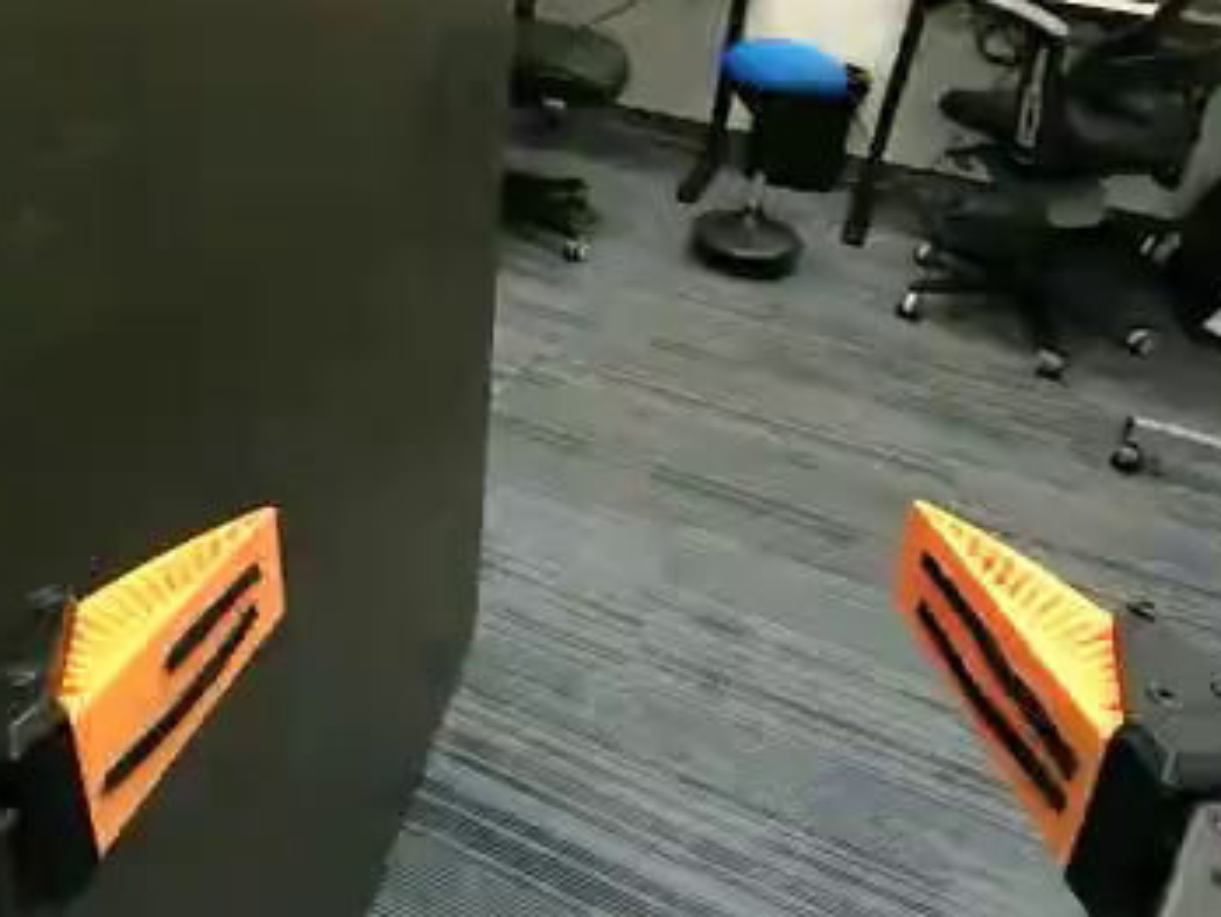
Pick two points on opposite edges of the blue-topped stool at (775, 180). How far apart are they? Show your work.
True span ≈ 62.8 cm
Opposite edges: (756, 277), (802, 44)
Span in pixels = sqrt((802 - 756)^2 + (277 - 44)^2) = 237 px
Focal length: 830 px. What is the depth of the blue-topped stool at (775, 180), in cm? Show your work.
Depth = focal length * true span / span in pixels = 830 * 62.8 / 237 = 219.9 cm
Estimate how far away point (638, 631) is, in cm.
128.5
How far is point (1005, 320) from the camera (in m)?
2.296
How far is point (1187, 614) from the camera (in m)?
1.416
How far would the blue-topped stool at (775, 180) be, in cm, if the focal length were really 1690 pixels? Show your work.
Depth = focal length * true span / span in pixels = 1690 * 62.8 / 237 = 447.8 cm
